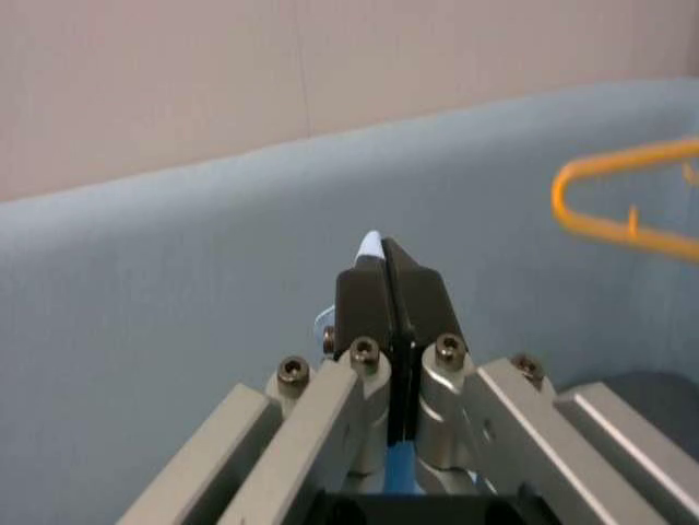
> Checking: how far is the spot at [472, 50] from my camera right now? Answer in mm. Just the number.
544
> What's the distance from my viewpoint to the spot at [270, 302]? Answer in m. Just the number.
0.491
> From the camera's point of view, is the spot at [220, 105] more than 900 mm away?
No
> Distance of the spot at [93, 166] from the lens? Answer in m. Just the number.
0.504
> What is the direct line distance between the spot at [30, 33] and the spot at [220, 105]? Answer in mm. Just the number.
237
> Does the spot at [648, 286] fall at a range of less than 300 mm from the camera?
No
